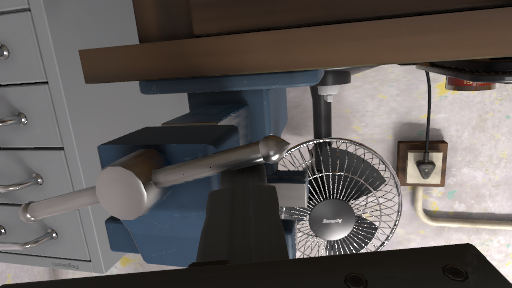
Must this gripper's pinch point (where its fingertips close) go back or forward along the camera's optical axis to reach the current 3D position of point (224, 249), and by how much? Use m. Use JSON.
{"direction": "back", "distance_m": 0.066}

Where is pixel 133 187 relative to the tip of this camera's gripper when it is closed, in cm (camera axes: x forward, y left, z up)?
(-1.3, 5.1, -0.4)

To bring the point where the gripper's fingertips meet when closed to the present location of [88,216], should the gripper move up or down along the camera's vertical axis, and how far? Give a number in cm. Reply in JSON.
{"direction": "down", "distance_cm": 9.6}

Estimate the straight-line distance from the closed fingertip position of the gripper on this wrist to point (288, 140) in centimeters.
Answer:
65.9

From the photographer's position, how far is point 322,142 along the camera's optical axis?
0.58 m

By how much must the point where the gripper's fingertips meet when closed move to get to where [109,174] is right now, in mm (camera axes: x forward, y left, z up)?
(-12, 63, 2)

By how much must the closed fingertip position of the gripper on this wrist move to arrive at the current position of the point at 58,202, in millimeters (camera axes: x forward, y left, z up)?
(12, 101, -16)

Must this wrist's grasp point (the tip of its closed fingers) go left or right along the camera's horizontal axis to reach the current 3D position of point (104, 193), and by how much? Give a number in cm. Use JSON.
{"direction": "left", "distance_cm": 6.7}

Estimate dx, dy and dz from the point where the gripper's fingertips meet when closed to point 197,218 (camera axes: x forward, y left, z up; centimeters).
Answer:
(2.4, 2.8, -2.7)

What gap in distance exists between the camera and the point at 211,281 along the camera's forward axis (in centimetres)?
7.0

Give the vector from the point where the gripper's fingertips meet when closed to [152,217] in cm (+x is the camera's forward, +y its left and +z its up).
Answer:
(3.3, 5.7, -2.9)

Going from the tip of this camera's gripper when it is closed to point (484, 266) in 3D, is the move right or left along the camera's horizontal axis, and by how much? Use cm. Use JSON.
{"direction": "right", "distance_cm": 5.4}

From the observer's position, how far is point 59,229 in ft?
1.71

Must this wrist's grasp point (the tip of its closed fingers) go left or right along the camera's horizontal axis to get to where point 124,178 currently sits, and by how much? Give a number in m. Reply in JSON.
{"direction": "left", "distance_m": 0.055}

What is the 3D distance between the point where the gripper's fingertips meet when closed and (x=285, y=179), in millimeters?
143

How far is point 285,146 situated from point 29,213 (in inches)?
5.99

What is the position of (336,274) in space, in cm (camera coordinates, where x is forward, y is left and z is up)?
(6.9, -1.7, -2.8)

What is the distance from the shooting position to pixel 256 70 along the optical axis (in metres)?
0.25
